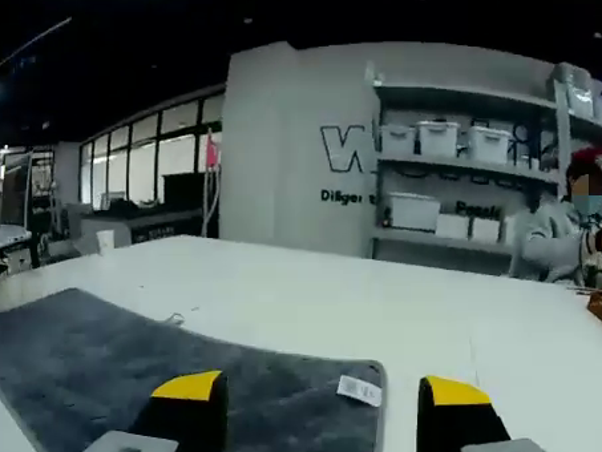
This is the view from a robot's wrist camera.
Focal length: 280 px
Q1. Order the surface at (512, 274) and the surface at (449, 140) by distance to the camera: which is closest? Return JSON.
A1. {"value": "surface at (512, 274)"}

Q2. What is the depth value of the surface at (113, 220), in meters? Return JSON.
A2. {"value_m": 2.20}

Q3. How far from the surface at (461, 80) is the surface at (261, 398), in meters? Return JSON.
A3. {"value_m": 2.85}

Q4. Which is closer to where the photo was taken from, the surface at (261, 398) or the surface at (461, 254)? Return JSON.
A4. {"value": "surface at (261, 398)"}

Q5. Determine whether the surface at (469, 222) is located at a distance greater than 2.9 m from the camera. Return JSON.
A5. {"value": false}

